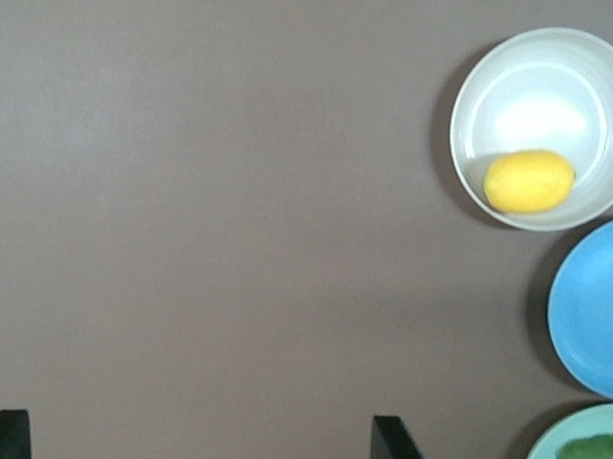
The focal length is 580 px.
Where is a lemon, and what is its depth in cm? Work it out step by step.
Location: (527, 181)
Edges: (529, 150), (529, 211)
Apparent size = 211 - 150 = 61 px
Actual size ≈ 5.8 cm
Depth = focal length × actual size / apparent size = 580 × 5.8 / 61 = 55.1 cm
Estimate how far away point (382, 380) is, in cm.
62.6
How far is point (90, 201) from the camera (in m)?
0.60
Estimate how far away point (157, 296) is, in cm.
61.6
